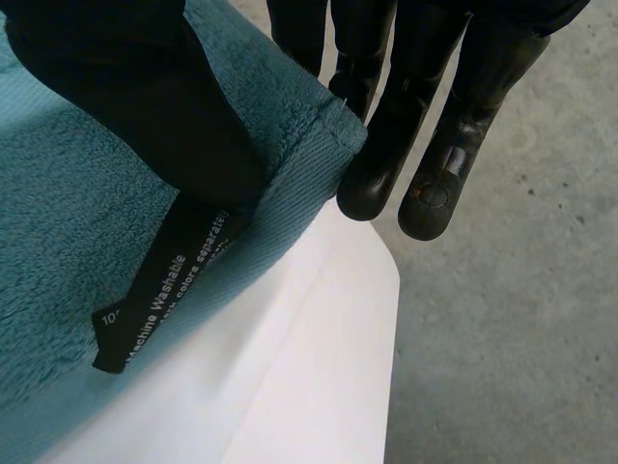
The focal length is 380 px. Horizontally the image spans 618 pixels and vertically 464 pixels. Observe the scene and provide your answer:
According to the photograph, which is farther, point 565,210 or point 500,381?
point 500,381

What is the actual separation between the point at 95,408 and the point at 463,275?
21.15 inches

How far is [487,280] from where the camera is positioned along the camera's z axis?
568mm

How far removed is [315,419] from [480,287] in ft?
1.378

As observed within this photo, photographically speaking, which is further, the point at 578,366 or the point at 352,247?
the point at 578,366

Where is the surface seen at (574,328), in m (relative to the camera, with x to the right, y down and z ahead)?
(0.398, 0.147, 0.559)

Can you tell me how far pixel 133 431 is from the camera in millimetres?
149

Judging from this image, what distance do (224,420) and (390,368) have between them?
0.782 feet

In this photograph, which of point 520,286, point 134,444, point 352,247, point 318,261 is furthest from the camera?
point 520,286

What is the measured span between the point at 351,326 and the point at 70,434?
0.253 meters

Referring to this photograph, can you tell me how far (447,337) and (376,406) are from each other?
34.3cm

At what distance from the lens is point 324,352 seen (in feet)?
0.962

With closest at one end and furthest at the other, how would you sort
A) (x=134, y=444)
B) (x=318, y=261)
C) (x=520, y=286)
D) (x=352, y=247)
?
(x=134, y=444) → (x=318, y=261) → (x=352, y=247) → (x=520, y=286)

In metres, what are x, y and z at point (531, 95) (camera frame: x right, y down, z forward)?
(0.282, -0.167, 0.471)

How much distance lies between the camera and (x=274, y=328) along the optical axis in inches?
10.01

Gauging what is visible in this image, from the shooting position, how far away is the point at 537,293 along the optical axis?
55.5 centimetres

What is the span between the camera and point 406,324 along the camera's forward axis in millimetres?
627

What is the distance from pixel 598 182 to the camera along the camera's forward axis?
19.08 inches

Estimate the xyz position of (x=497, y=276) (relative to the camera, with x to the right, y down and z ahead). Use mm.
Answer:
(285, 71, 562)

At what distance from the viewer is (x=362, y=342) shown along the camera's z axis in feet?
1.166

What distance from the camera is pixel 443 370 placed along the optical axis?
2.098ft

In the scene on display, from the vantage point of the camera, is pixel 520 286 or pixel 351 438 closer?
pixel 351 438

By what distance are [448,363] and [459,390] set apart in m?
0.056
